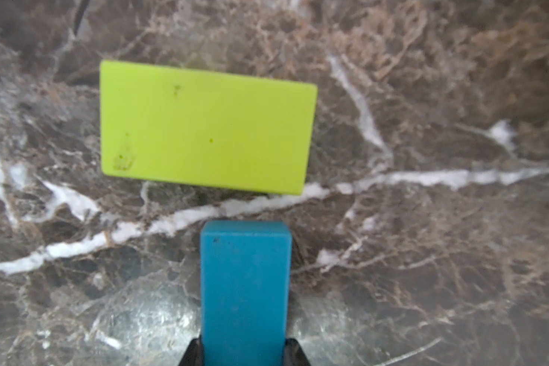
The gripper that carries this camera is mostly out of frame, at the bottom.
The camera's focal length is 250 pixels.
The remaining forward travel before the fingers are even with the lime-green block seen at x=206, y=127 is 10 millimeters.
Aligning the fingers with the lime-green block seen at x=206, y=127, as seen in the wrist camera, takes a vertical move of 76 millimeters up.
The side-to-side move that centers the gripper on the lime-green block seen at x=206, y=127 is 11 millimeters to the left.
